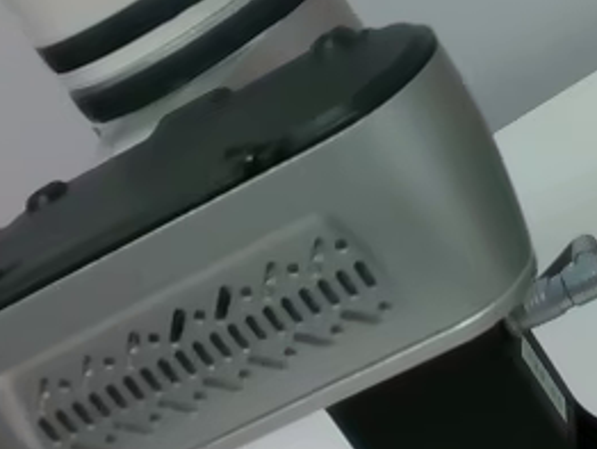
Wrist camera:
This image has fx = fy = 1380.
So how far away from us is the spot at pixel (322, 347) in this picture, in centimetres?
23.5 centimetres.
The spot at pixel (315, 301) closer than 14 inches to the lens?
Yes.
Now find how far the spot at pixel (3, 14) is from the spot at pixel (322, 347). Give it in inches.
23.2 inches.
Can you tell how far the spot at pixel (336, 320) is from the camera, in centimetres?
23.1 centimetres.
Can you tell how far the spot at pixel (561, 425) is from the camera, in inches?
10.9 inches.
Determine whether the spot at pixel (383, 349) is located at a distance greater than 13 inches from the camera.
No.
